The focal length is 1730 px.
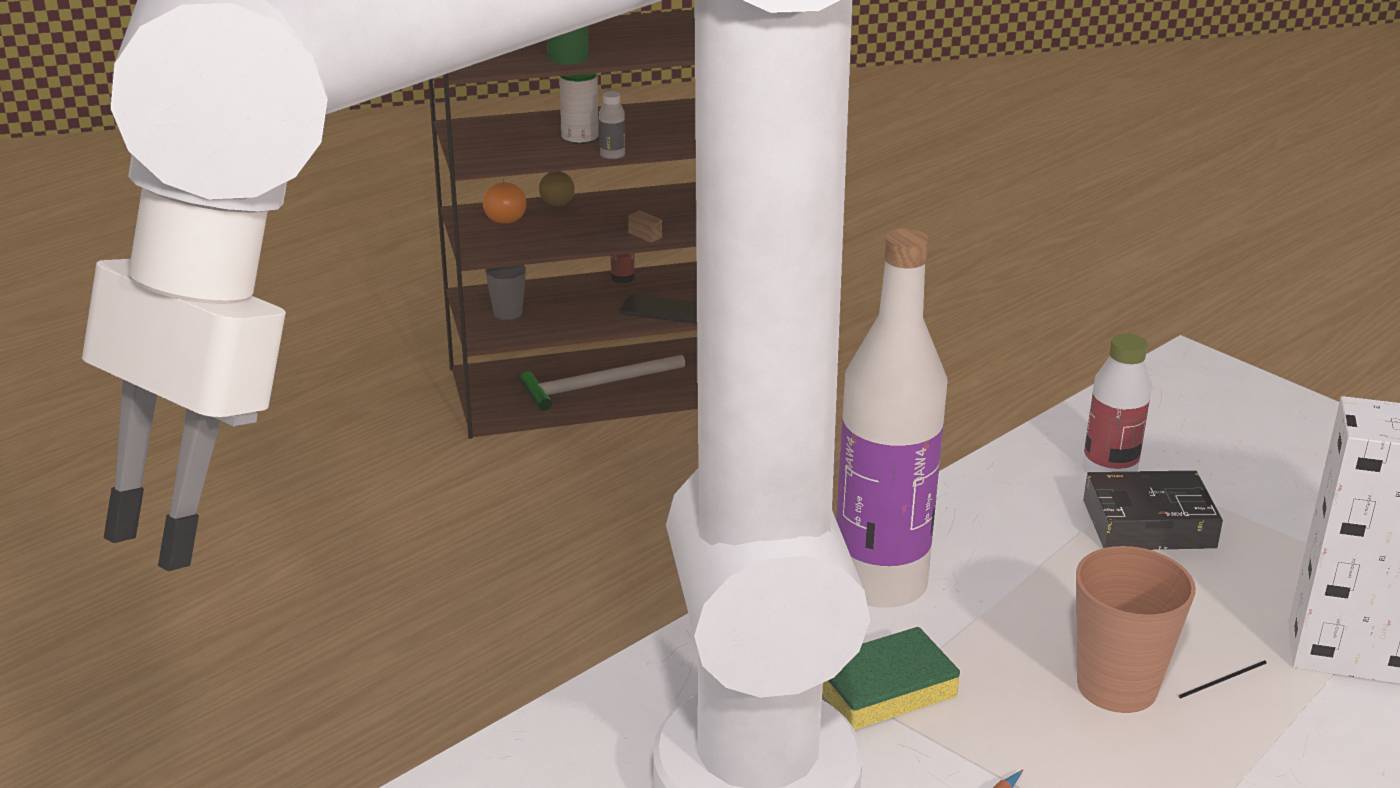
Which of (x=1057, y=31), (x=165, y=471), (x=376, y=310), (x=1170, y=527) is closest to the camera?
(x=1170, y=527)

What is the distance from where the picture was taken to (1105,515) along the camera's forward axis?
1.407m

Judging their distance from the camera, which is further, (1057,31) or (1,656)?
(1057,31)

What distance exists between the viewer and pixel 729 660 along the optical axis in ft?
3.420

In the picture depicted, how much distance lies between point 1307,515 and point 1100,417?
0.627 ft

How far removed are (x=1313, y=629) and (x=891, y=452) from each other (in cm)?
33.4

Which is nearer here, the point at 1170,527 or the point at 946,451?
the point at 1170,527

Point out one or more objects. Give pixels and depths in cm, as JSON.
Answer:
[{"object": "bottle", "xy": [893, 435], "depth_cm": 126.8}, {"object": "sponge", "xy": [892, 678], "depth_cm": 123.4}]

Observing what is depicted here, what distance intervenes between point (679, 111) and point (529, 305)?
0.460 m

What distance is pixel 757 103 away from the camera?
0.884 m

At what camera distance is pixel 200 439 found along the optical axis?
0.968 meters

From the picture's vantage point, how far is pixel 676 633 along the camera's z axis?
1.319 metres

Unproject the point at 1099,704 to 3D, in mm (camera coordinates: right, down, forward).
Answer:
(288, 224, 1246)

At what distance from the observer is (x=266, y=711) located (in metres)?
2.542

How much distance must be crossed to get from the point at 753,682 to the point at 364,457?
7.139 feet

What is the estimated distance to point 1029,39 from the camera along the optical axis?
4991 mm

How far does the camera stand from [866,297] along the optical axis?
3690mm

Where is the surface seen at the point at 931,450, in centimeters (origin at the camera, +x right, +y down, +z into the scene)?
(17.3, 4.2, 128.7)
